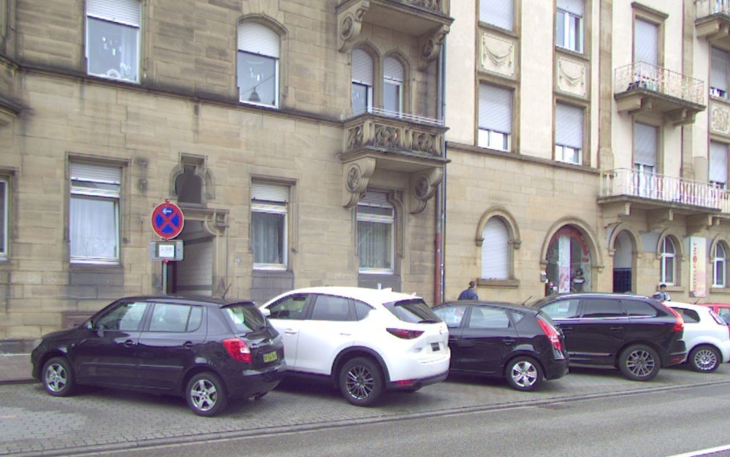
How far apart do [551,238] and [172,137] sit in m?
15.9

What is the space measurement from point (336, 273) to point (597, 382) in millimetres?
6750

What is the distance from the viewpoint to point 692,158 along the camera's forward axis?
2733cm

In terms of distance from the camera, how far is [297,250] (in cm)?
1618

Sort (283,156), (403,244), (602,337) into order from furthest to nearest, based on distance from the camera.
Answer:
(403,244) > (283,156) > (602,337)

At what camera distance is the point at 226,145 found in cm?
1518

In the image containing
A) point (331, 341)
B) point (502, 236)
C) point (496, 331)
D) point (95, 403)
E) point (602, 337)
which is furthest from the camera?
point (502, 236)

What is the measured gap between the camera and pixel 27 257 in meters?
12.3

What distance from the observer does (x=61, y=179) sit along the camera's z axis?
12875mm

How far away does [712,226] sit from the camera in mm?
28363

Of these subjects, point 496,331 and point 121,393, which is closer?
point 121,393

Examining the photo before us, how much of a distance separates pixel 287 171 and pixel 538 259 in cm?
946

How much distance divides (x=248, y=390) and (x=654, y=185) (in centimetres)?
1967

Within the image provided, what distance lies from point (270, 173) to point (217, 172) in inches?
55.2

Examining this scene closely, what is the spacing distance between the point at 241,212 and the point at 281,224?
1335 mm

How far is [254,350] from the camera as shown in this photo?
8780mm

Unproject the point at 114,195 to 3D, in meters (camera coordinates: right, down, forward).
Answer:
(-5.44, -0.70, 13.95)

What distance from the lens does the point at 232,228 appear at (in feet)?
49.7

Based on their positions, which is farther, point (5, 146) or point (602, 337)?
point (602, 337)

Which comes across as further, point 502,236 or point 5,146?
point 502,236

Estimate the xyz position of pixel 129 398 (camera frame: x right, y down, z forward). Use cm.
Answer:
(-326, 226, 872)

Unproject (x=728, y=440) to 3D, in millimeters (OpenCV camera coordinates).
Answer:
(3961, 2256, 7640)

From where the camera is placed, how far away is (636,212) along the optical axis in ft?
82.7
